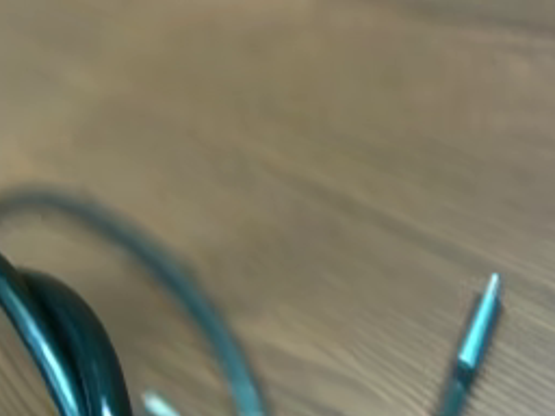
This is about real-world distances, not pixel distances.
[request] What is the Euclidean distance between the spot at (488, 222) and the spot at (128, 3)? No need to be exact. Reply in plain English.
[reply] Measured in 3D, the distance from the spot at (488, 222) to the spot at (128, 3) is 428mm.
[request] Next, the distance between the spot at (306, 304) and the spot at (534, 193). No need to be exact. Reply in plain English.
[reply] The spot at (306, 304) and the spot at (534, 193) are 134mm apart.
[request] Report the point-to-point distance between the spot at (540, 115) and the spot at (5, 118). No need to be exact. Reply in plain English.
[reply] The real-world distance between the spot at (540, 115) and the spot at (5, 118) is approximately 440mm.
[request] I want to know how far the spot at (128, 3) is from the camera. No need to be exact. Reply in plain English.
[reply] The estimated depth of the spot at (128, 3) from the camera is 681mm.
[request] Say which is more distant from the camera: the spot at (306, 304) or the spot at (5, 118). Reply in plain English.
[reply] Of the spot at (306, 304) and the spot at (5, 118), the more distant from the viewpoint is the spot at (5, 118).
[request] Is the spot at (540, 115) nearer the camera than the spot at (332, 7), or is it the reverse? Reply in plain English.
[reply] Of the spot at (540, 115) and the spot at (332, 7), nearest the camera position is the spot at (540, 115).
